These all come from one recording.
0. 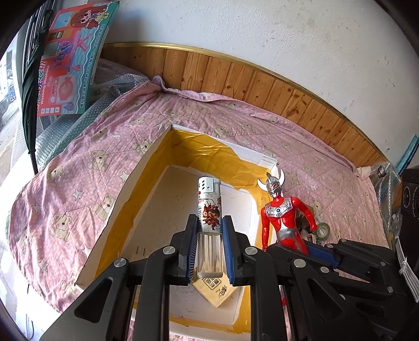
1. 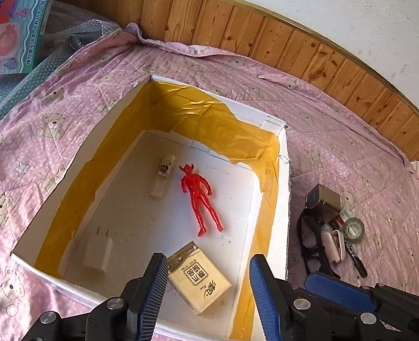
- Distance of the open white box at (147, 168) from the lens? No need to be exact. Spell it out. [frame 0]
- twenty-five centimetres
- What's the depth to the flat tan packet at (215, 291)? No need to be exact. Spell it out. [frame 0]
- twenty-one centimetres
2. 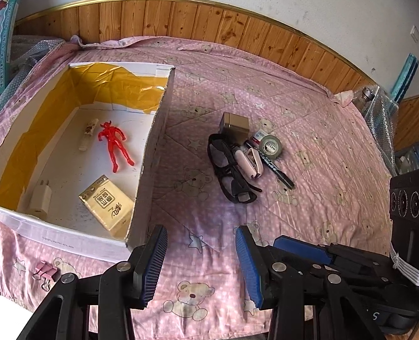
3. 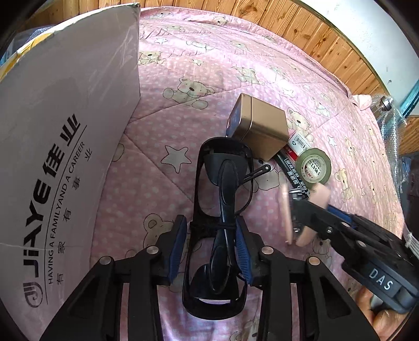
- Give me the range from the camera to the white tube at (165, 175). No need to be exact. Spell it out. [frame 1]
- thirty-six centimetres
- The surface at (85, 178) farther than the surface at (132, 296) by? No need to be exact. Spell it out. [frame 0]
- twenty-four centimetres
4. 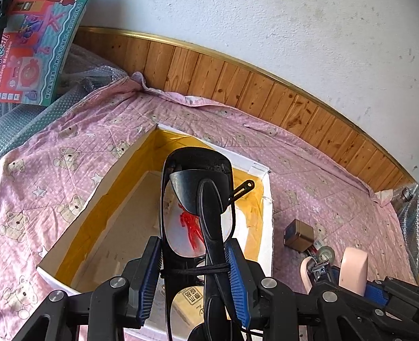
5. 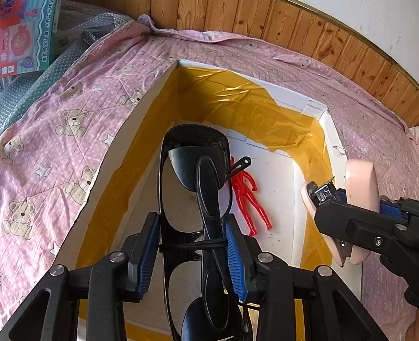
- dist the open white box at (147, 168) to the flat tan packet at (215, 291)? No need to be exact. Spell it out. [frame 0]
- twenty-three centimetres
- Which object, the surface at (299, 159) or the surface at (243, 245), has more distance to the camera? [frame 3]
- the surface at (299, 159)
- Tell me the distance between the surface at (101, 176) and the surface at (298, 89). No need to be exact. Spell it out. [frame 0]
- seventy-five centimetres
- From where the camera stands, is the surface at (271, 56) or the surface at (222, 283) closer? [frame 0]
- the surface at (222, 283)
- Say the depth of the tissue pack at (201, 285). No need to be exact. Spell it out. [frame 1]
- twenty-four centimetres
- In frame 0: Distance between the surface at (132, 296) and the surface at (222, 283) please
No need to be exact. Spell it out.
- twenty-one centimetres
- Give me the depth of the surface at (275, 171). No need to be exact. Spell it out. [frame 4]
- sixty-two centimetres
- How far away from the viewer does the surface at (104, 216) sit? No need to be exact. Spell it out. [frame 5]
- seventeen centimetres
